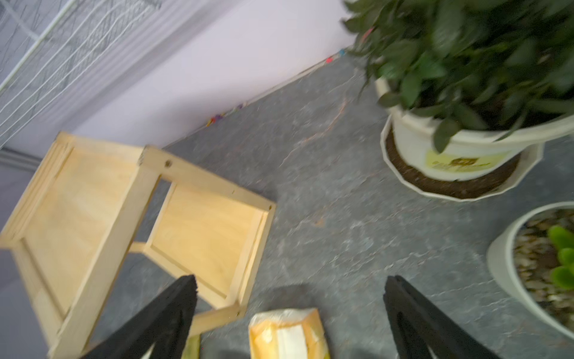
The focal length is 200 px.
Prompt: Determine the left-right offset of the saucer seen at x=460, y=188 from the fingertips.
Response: 215 mm right

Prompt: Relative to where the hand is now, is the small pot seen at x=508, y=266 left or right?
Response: right

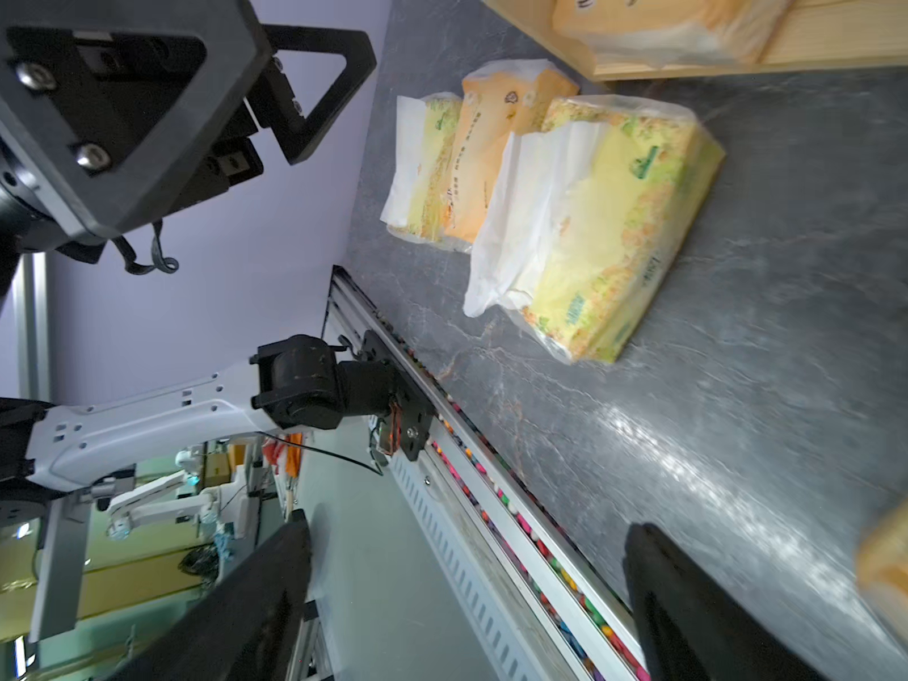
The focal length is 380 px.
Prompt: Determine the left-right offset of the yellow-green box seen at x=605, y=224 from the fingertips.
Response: 72 mm right

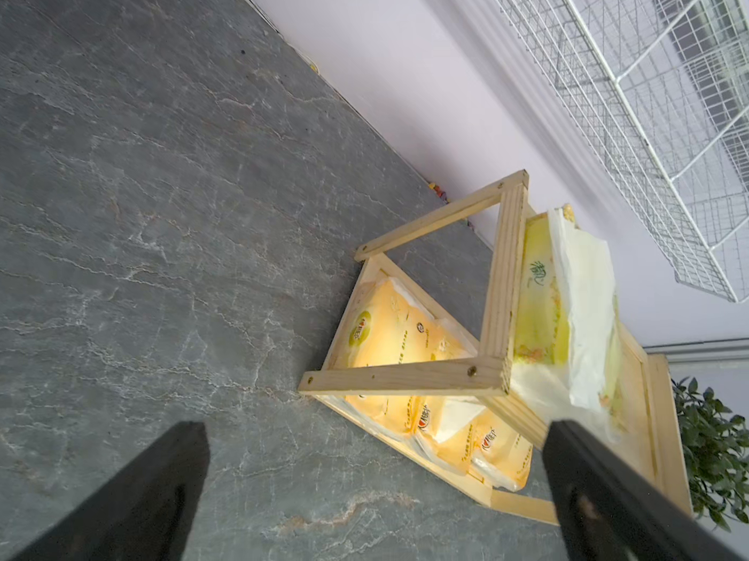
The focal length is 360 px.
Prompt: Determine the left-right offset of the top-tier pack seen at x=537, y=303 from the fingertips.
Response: 103 mm right

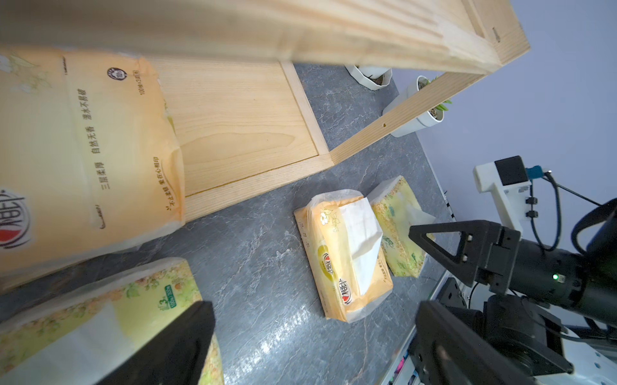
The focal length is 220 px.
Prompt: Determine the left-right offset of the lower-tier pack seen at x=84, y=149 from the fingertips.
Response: 142 mm left

